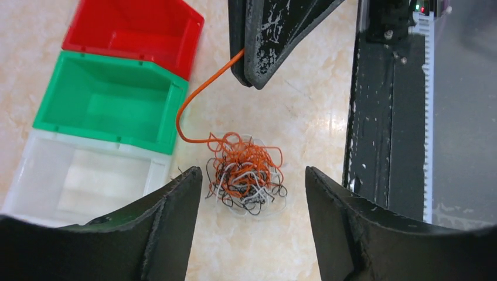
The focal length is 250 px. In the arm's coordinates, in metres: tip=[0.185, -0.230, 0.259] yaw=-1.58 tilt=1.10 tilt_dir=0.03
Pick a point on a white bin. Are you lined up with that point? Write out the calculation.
White bin: pixel (83, 175)
Spot straight below the gripper: (263, 189)
Error right in the picture ≈ -0.288 m
Error up in the picture ≈ 0.021 m
Picture right, in the arm's axes = (cos(yaw), sin(yaw)) = (cos(-1.58), sin(-1.58)) = (-0.009, -1.000)
Picture up, in the arm's axes = (-sin(yaw), cos(yaw)) = (1.000, -0.009)
Move = error right * picture right + error up * picture up = -0.288 * (-0.009, -1.000) + 0.021 * (1.000, -0.009) = (0.024, 0.288) m
New position = tip + move = (0.185, -0.230) + (0.024, 0.288) = (0.209, 0.058) m
Distance to move = sqrt(0.024^2 + 0.288^2) = 0.289 m
Lined up (within 0.02 m)? 0.289 >= 0.02, so no
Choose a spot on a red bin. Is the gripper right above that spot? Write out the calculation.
Red bin: pixel (137, 29)
Spot straight below the gripper: (263, 189)
Error right in the picture ≈ -0.226 m
Error up in the picture ≈ 0.284 m
Picture right, in the arm's axes = (cos(yaw), sin(yaw)) = (cos(-1.58), sin(-1.58)) = (-0.009, -1.000)
Picture up, in the arm's axes = (-sin(yaw), cos(yaw)) = (1.000, -0.009)
Move = error right * picture right + error up * picture up = -0.226 * (-0.009, -1.000) + 0.284 * (1.000, -0.009) = (0.286, 0.223) m
New position = tip + move = (0.185, -0.230) + (0.286, 0.223) = (0.471, -0.007) m
Distance to move = sqrt(0.286^2 + 0.223^2) = 0.363 m
Lined up (within 0.02 m)? 0.363 >= 0.02, so no
